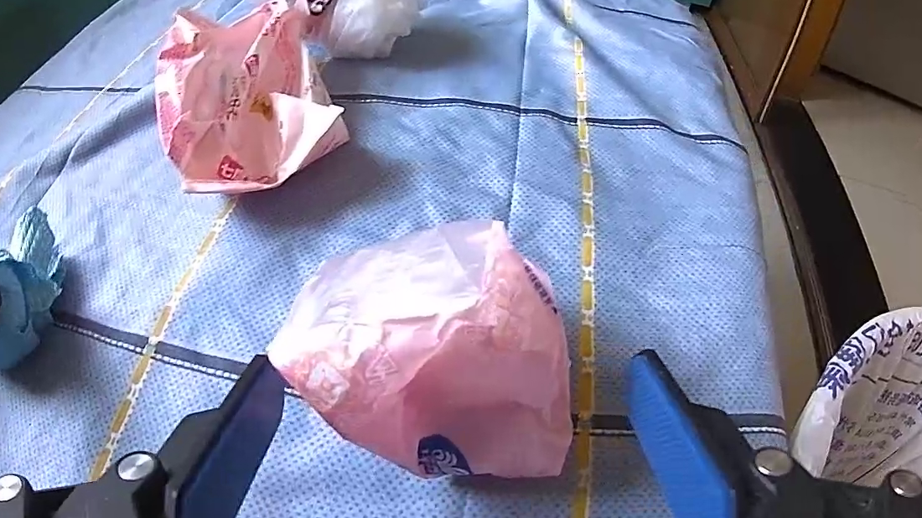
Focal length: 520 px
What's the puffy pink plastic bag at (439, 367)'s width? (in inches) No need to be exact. It's about 3 inches across.
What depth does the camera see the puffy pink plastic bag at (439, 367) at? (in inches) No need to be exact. Roughly 4 inches from the viewpoint.
